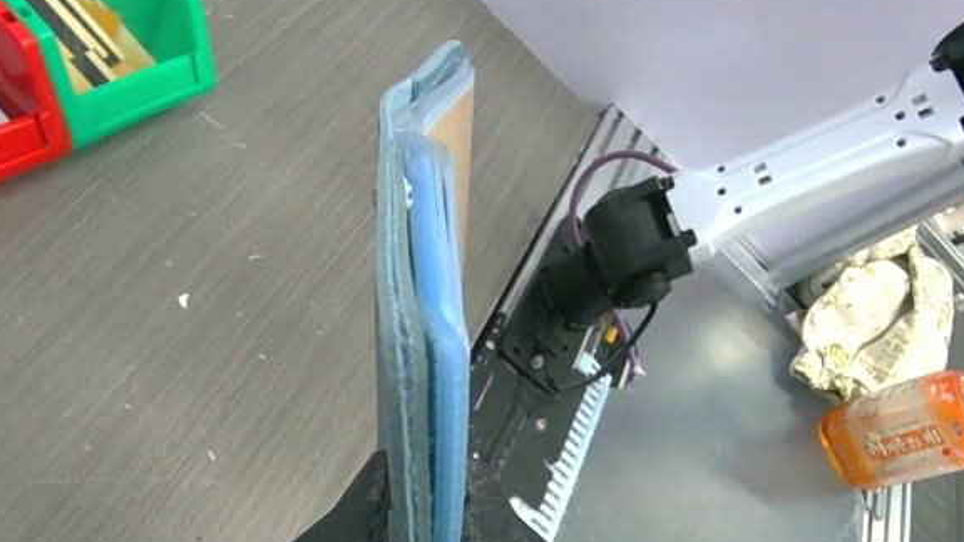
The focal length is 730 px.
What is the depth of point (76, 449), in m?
0.412
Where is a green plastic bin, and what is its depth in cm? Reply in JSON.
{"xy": [184, 74], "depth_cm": 49.2}
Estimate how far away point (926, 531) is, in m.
2.647
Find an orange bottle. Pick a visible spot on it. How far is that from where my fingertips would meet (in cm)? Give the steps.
Where the fingertips would meet: pixel (421, 467), depth ≈ 14.9 cm
Orange bottle: pixel (919, 430), depth ≈ 73.9 cm
Forward = object depth − fingertip depth = 73.9 − 14.9 = 59.0 cm
Right of the fingertips ≈ 50.4 cm
Down from the fingertips ≈ 3.3 cm
Distance = √(forward² + right² + down²) = √(59.0² + 50.4² + 3.3²) = 77.7 cm
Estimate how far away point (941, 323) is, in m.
0.913
